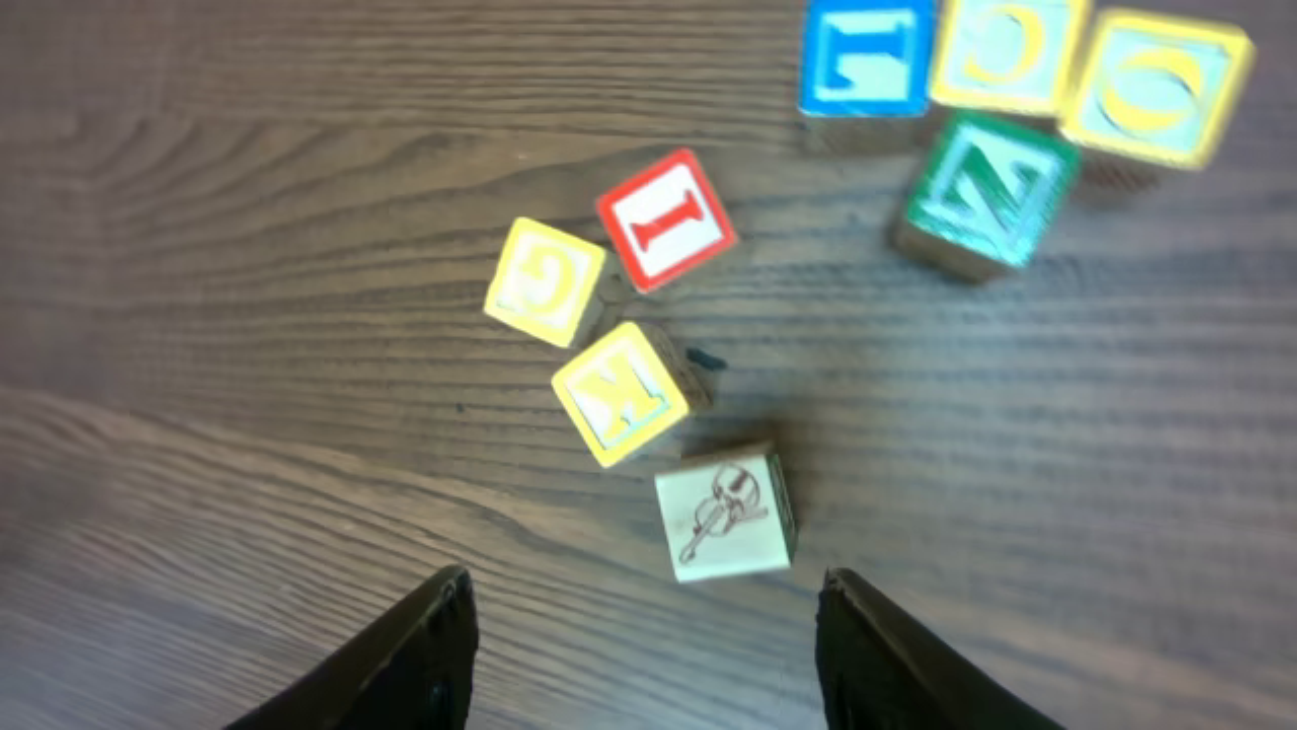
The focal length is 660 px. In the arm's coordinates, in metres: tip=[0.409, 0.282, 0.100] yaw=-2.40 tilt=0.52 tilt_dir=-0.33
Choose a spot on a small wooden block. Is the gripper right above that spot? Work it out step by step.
Small wooden block: pixel (722, 495)
Where the gripper would land: (722, 504)
Gap right in the image ≈ 0.000 m
Gap up in the image ≈ 0.003 m
Image right, in the arm's axes = (cos(yaw), sin(yaw)) = (cos(-2.40), sin(-2.40)) = (-0.737, -0.675)
Image up, in the arm's axes = (-sin(yaw), cos(yaw)) = (0.675, -0.737)
Move = gap right × image right + gap up × image up = 0.000 × (-0.737, -0.675) + 0.003 × (0.675, -0.737) = (0.002, -0.002) m
New position = tip + move = (0.409, 0.282) + (0.002, -0.002) = (0.411, 0.280) m
Distance to move = √(0.002² + (-0.002)²) = 0.003 m
Lined up (within 0.02 m)? 0.003 < 0.02, so yes
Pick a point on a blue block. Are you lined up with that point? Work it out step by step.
Blue block: pixel (866, 47)
Where the gripper would land: (722, 504)
Gap right in the image ≈ 0.036 m
Gap up in the image ≈ 0.113 m
Image right, in the arm's axes = (cos(yaw), sin(yaw)) = (cos(-2.40), sin(-2.40)) = (-0.737, -0.675)
Image up, in the arm's axes = (-sin(yaw), cos(yaw)) = (0.675, -0.737)
Move = gap right × image right + gap up × image up = 0.036 × (-0.737, -0.675) + 0.113 × (0.675, -0.737) = (0.050, -0.108) m
New position = tip + move = (0.409, 0.282) + (0.050, -0.108) = (0.459, 0.174) m
Distance to move = √(0.050² + (-0.108)²) = 0.119 m
Lined up (within 0.02 m)? 0.119 ≥ 0.02, so no
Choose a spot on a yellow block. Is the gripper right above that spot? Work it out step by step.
Yellow block: pixel (552, 262)
Where the gripper would land: (722, 504)
Gap right in the image ≈ -0.048 m
Gap up in the image ≈ 0.064 m
Image right, in the arm's axes = (cos(yaw), sin(yaw)) = (cos(-2.40), sin(-2.40)) = (-0.737, -0.675)
Image up, in the arm's axes = (-sin(yaw), cos(yaw)) = (0.675, -0.737)
Move = gap right × image right + gap up × image up = -0.048 × (-0.737, -0.675) + 0.064 × (0.675, -0.737) = (0.079, -0.015) m
New position = tip + move = (0.409, 0.282) + (0.079, -0.015) = (0.488, 0.267) m
Distance to move = √(0.079² + (-0.015)²) = 0.080 m
Lined up (within 0.02 m)? 0.080 ≥ 0.02, so no
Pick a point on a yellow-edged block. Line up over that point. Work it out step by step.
Yellow-edged block: pixel (1006, 43)
Where the gripper would land: (722, 504)
Gap right in the image ≈ 0.067 m
Gap up in the image ≈ 0.110 m
Image right, in the arm's axes = (cos(yaw), sin(yaw)) = (cos(-2.40), sin(-2.40)) = (-0.737, -0.675)
Image up, in the arm's axes = (-sin(yaw), cos(yaw)) = (0.675, -0.737)
Move = gap right × image right + gap up × image up = 0.067 × (-0.737, -0.675) + 0.110 × (0.675, -0.737) = (0.025, -0.126) m
New position = tip + move = (0.409, 0.282) + (0.025, -0.126) = (0.434, 0.156) m
Distance to move = √(0.025² + (-0.126)²) = 0.128 m
Lined up already (within 0.02 m)? 0.128 ≥ 0.02, so no
